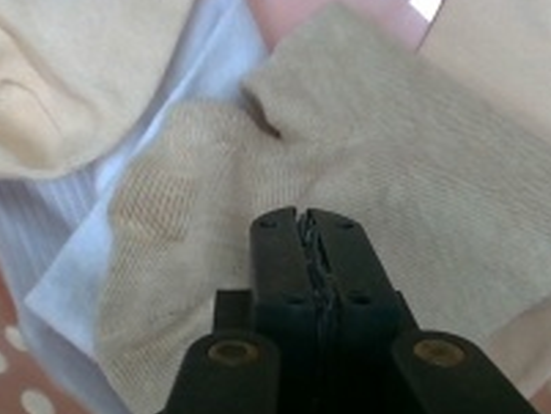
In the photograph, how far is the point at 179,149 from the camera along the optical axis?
13.2cm

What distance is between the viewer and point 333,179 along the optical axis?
0.443 feet

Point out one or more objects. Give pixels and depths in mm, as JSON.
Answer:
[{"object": "tan sock", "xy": [437, 168], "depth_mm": 143}, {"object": "white cloth", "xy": [67, 264], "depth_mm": 131}, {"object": "pale peach sock", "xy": [9, 17], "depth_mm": 140}]

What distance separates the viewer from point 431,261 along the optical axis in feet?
0.44

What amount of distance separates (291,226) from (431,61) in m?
0.08

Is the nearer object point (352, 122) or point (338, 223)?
point (338, 223)

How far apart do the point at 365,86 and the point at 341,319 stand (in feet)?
0.29

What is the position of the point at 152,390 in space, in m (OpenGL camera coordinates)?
(-0.025, -0.037, -0.118)

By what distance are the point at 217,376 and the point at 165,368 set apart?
55 mm

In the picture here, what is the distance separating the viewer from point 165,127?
13.8 centimetres

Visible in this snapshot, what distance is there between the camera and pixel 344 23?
15.9 cm

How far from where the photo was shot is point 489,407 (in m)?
0.06

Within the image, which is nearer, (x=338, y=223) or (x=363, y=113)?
(x=338, y=223)

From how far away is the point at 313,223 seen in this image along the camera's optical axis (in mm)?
112

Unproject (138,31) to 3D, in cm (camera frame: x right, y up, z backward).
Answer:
(-3.3, 4.1, -14.0)

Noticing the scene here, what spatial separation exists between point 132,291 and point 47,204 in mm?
56

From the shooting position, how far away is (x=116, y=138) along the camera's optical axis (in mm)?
136

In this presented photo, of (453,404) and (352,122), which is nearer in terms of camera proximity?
(453,404)
